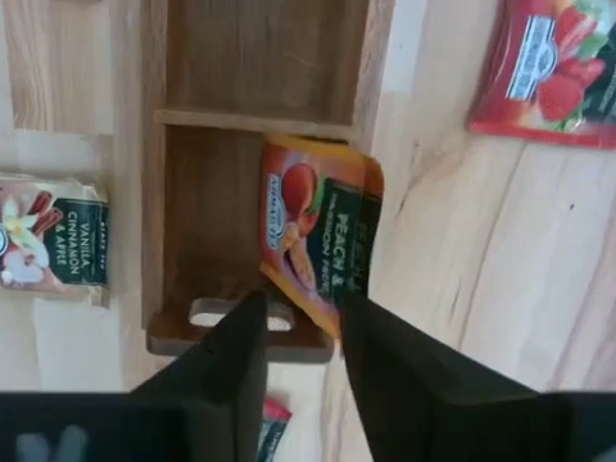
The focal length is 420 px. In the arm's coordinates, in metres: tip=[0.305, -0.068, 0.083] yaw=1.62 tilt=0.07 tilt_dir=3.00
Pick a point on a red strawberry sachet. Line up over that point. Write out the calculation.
Red strawberry sachet: pixel (578, 53)
Going straight down, the gripper lands at: (292, 252)
Error right in the image ≈ 0.125 m
Error up in the image ≈ 0.073 m
Image right, in the arm's axes = (cos(yaw), sin(yaw)) = (cos(1.62), sin(1.62)) = (-0.049, 0.999)
Image up, in the arm's axes = (-sin(yaw), cos(yaw)) = (-0.999, -0.049)
Move = error right × image right + error up × image up = 0.125 × (-0.049, 0.999) + 0.073 × (-0.999, -0.049) = (-0.079, 0.121) m
Goal = tip + move = (0.305, -0.068) + (-0.079, 0.121) = (0.226, 0.053) m
Length of the move = √((-0.079)² + 0.121²) = 0.145 m
Lined up already (within 0.02 m)? 0.145 ≥ 0.02, so no
